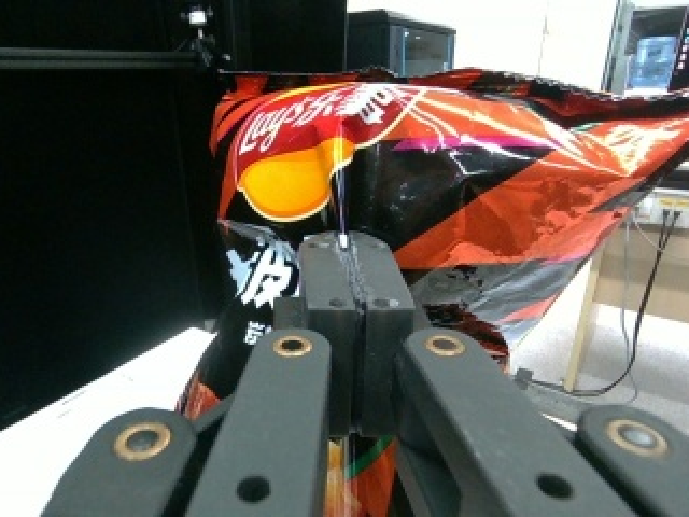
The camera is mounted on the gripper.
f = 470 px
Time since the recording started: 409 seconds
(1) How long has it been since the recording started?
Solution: It has been 409 seconds since the recording started.
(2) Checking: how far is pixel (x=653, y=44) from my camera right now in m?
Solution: 3.76 m
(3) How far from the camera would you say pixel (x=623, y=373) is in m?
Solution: 1.67 m
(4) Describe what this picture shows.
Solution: A dark grey gripper with its jaws closed is holding up a shiny red, orange and black Lay's bag in an indoor room.
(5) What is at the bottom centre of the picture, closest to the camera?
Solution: It is a dark grey mechanical gripper.
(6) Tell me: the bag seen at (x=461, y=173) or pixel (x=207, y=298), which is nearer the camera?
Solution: The bag seen at (x=461, y=173)
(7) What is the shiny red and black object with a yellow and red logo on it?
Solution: It is a bag of Lay's chips.
